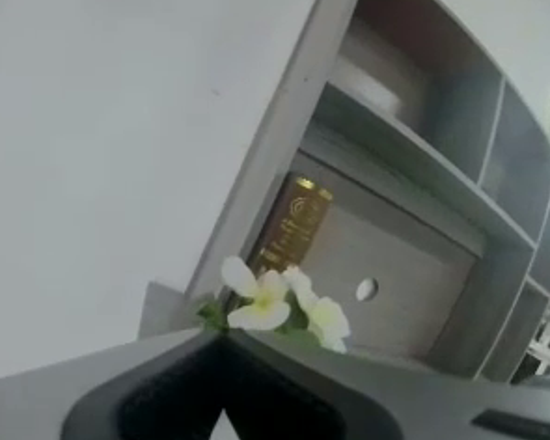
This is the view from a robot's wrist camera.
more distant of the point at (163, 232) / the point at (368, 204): point at (368, 204)
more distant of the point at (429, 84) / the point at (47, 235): point at (429, 84)
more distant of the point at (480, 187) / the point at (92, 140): point at (480, 187)
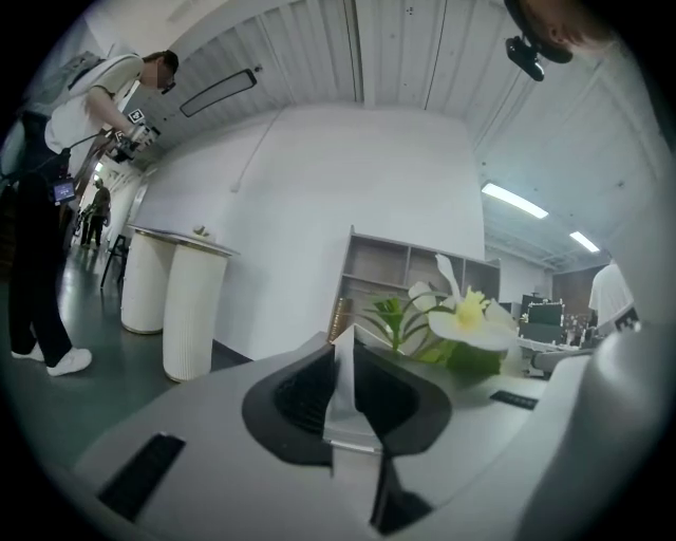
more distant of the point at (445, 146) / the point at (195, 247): point at (445, 146)
